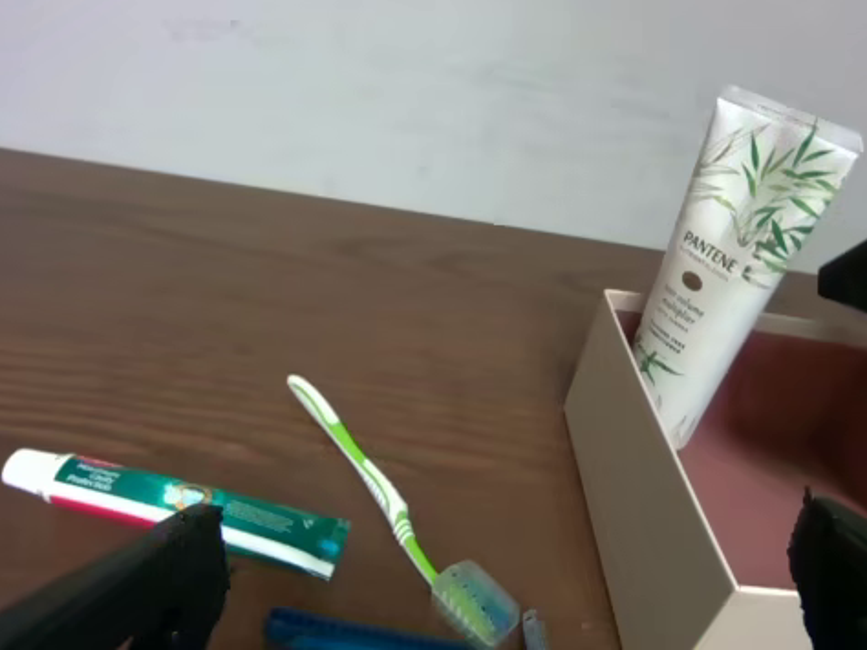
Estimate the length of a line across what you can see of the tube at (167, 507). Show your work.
Physical size ≈ 14.7 cm
Opposite edges: (5, 467), (340, 551)
Apparent size = √((340 - 5)² + (551 - 467)²) = 345 px
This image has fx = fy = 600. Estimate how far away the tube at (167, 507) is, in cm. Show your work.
Distance = focal length · physical size / apparent size = 600 · 14.7 / 345 = 25.6 cm
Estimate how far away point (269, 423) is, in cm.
32.7
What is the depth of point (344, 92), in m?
0.54
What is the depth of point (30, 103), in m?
0.52
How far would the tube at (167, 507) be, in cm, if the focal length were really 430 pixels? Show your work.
Distance = focal length · physical size / apparent size = 430 · 14.7 / 345 = 18.3 cm
